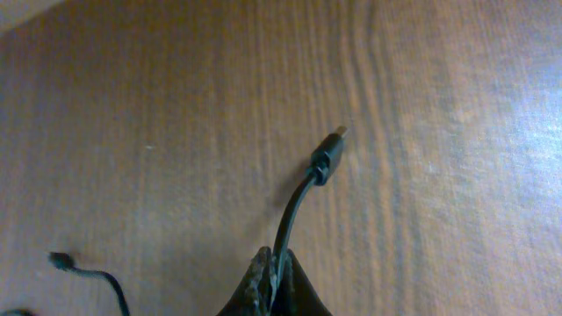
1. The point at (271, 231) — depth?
13.5 cm
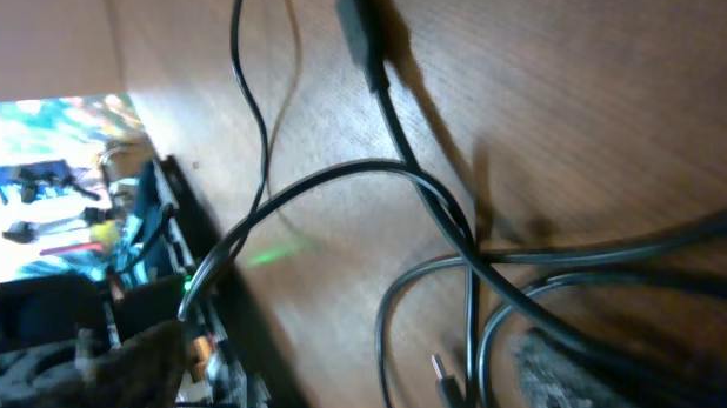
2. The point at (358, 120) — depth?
13.5 cm
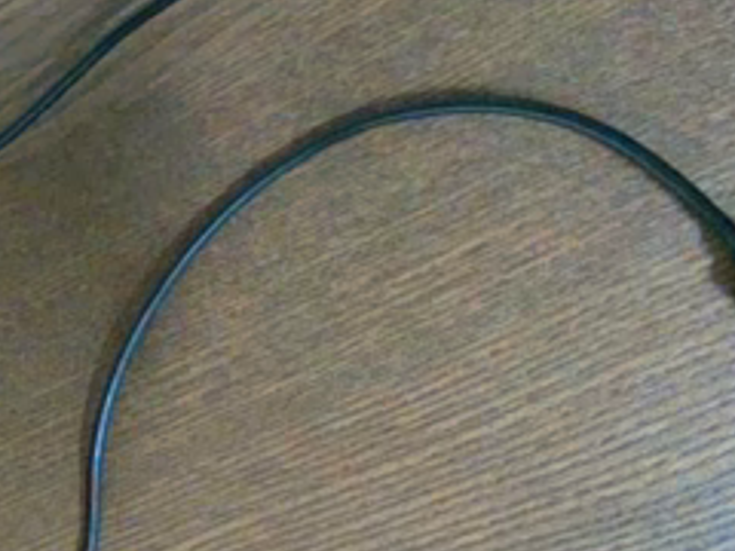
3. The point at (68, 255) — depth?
22.7 cm
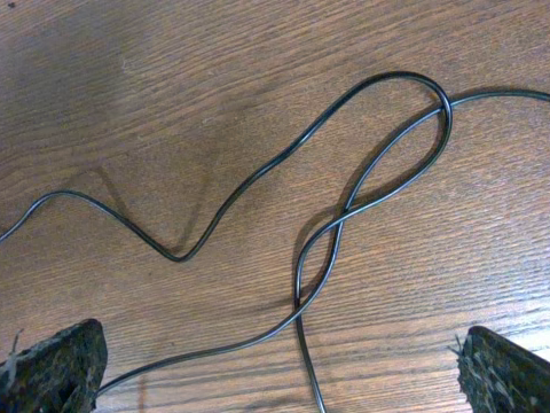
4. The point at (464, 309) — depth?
18.8 cm
